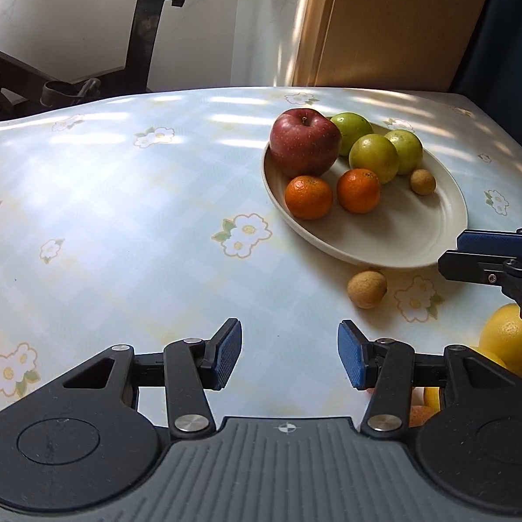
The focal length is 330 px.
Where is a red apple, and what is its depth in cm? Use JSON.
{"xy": [305, 141], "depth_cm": 24.9}
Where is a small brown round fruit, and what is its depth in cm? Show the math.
Position in the image: (365, 287)
Opposite edges: (367, 270), (367, 308)
Span in the image = 308 − 270 = 38 px
Actual span ≈ 2.6 cm
Distance = focal length × actual span / span in the image = 330 × 2.6 / 38 = 22.6 cm
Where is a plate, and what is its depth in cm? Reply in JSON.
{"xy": [409, 230], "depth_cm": 28.0}
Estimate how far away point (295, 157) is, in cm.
25.5
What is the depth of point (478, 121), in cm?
48.5
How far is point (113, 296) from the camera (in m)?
0.205
